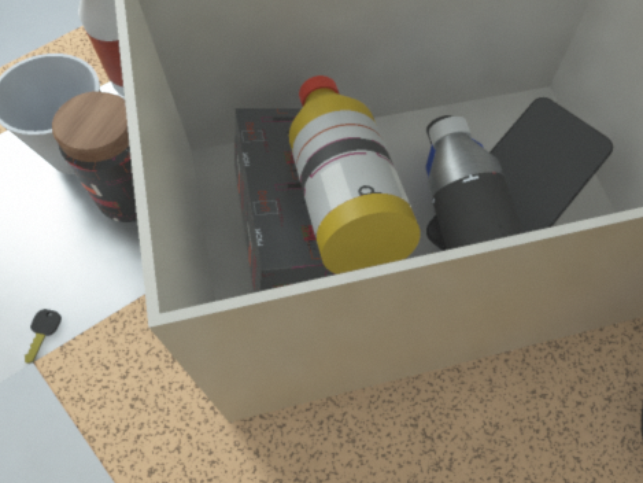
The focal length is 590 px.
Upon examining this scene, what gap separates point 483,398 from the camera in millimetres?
455

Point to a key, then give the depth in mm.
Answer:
[41, 331], 484 mm

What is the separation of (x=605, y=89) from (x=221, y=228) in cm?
36.3

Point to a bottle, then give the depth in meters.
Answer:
(350, 181), 0.352 meters

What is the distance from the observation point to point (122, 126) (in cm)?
44.7

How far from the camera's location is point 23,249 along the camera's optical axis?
522 millimetres

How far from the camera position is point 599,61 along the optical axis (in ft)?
1.653

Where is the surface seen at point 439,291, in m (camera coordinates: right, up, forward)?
(0.062, -0.026, 0.303)

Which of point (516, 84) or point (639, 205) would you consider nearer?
point (639, 205)

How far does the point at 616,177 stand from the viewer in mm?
515

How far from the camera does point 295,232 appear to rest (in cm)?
40.2

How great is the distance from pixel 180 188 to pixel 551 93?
15.61 inches

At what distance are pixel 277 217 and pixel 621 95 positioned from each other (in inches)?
12.42

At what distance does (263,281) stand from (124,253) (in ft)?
0.609

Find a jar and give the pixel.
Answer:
(99, 150)

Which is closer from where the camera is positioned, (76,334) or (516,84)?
(76,334)

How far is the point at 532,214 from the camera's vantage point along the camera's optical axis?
1.470ft

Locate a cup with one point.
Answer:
(39,100)

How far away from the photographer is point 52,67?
530mm

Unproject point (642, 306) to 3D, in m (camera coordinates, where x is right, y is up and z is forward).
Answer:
(0.255, -0.052, 0.449)
